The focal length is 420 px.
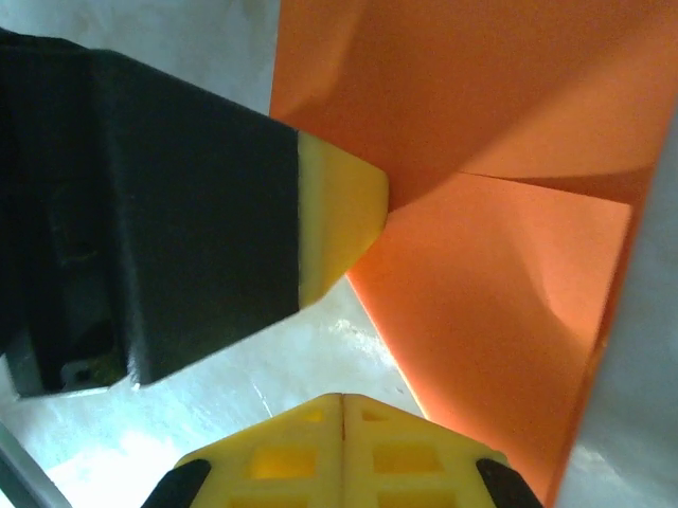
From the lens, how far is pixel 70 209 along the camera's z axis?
66 mm

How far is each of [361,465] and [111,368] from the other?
1.96 inches

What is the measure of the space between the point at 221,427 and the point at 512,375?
11.4 centimetres

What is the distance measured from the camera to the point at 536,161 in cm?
9.2

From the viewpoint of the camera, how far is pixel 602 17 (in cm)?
8.2

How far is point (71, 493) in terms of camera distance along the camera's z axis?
0.25m

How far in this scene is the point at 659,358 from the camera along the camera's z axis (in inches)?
3.37

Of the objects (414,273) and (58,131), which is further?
(414,273)

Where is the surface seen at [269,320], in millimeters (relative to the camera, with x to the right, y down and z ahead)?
(-14, 12, 81)

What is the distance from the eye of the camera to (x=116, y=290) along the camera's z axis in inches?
2.72

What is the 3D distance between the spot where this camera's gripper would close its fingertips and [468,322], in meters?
0.04

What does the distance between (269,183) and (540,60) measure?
2.54 inches

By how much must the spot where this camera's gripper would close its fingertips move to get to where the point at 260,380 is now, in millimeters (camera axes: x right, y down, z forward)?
(-29, 8, 54)

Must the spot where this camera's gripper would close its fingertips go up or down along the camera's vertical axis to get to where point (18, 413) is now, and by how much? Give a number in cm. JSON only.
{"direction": "down", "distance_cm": 6.5}

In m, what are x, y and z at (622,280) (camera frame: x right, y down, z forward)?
(0.060, 0.005, 0.087)

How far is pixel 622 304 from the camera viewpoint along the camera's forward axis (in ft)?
0.29

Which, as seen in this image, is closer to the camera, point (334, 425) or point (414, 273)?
point (334, 425)

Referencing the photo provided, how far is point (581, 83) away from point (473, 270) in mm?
46

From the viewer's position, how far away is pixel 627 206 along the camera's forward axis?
0.277ft

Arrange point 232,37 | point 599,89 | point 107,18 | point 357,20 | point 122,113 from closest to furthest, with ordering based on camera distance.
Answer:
point 122,113 → point 599,89 → point 357,20 → point 232,37 → point 107,18

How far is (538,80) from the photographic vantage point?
0.09m

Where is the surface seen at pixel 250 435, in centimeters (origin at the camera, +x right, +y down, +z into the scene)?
(-1.5, 3.0, 7.1)

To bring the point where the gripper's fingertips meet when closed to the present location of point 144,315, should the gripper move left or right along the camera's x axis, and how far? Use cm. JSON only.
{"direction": "left", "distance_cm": 3.3}

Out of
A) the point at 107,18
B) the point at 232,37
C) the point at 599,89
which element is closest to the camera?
the point at 599,89

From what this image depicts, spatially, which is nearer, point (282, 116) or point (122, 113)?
point (122, 113)

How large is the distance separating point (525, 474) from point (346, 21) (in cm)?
12.6

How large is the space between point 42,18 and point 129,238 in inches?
7.40
